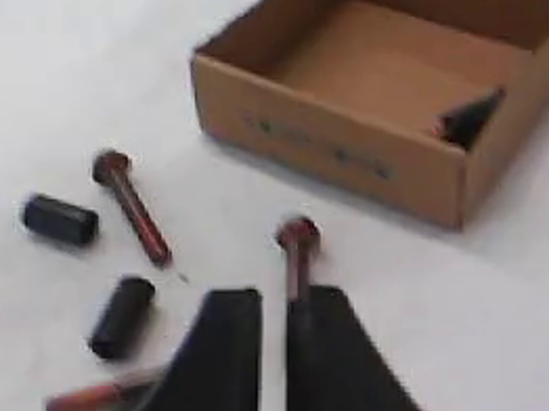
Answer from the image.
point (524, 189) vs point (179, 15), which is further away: Point (179, 15).
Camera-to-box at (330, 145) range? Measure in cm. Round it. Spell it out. Forty-seven centimetres.
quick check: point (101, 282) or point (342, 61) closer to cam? Point (101, 282).
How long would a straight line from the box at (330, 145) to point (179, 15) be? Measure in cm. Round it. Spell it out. Seventeen centimetres.
